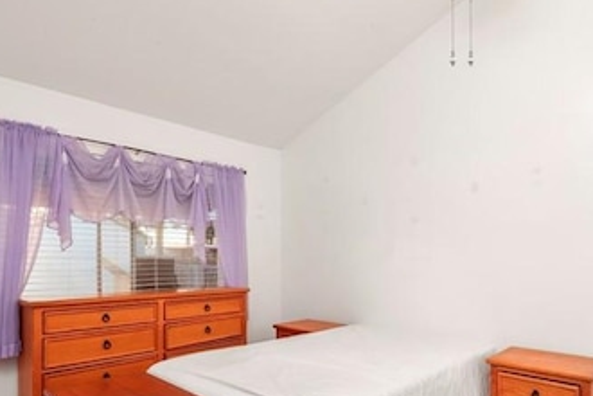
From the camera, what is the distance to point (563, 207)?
252 centimetres

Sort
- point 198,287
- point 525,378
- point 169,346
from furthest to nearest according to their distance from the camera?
1. point 198,287
2. point 169,346
3. point 525,378

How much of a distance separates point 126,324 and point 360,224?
1935 millimetres

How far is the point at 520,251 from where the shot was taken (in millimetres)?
2680

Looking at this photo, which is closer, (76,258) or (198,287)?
(76,258)

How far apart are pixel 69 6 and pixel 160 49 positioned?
1.80 feet

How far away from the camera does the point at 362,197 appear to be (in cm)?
377

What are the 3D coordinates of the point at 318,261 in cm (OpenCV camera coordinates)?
(24, 63, 410)

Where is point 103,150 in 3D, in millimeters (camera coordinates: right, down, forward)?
(-1356, -300, 3465)

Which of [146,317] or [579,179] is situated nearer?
[579,179]

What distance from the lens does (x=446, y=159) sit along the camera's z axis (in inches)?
125

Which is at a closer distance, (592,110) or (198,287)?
(592,110)

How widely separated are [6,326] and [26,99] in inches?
56.9

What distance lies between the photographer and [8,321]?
2.85m

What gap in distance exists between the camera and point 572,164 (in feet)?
8.28

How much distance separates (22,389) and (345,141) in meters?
2.96

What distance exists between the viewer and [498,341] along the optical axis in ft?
8.84

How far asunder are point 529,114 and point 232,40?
2.02 metres

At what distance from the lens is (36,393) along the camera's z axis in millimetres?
2629

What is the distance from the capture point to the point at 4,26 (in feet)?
9.25

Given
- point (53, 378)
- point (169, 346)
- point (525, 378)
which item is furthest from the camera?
point (169, 346)

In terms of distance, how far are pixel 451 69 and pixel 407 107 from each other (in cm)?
44

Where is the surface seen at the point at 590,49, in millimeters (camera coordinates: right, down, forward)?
(1751, -859, 2559)
